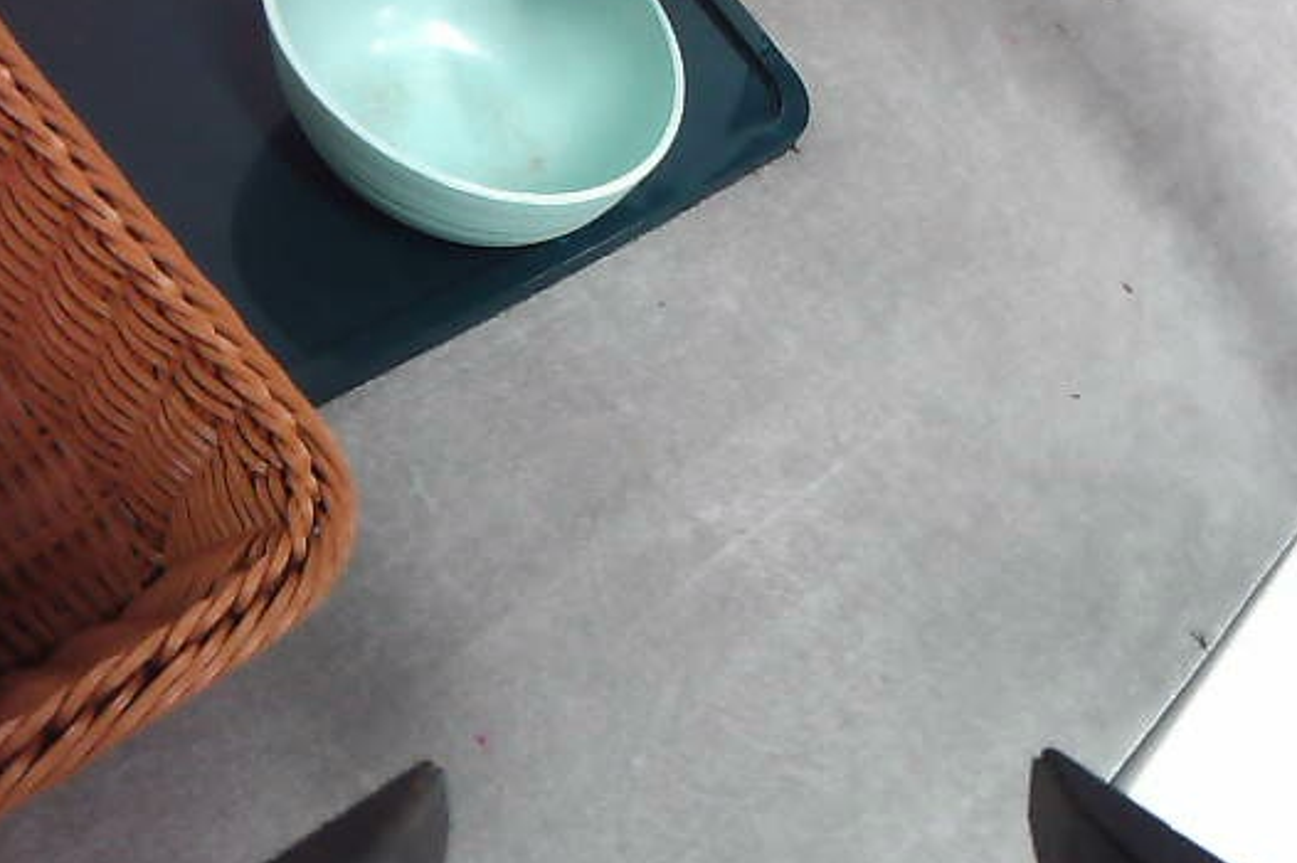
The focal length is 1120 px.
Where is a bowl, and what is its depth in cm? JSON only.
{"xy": [486, 80], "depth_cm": 38.1}
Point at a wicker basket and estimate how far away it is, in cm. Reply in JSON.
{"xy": [146, 491], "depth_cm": 27.4}
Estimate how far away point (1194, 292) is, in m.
0.516
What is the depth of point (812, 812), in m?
0.337
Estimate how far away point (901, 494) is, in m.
0.398
